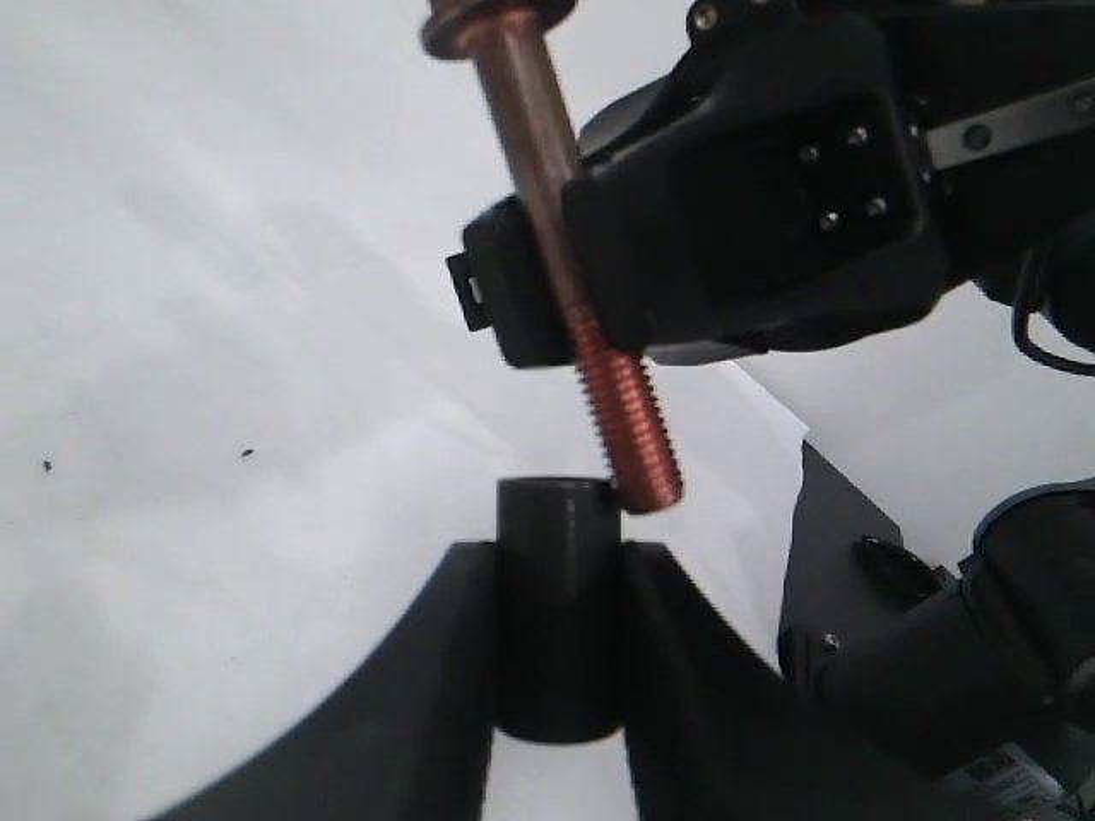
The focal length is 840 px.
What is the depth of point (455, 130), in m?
0.633
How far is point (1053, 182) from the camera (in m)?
0.132
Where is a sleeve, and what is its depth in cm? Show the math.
Position in the image: (558, 633)
Edge pixels: (557, 478), (557, 744)
Size in the image = 744 − 478 = 266 px
Actual size ≈ 3.2 cm
Depth = focal length × actual size ÷ size in the image = 840 × 3.2 ÷ 266 = 10.1 cm
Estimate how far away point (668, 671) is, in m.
0.083
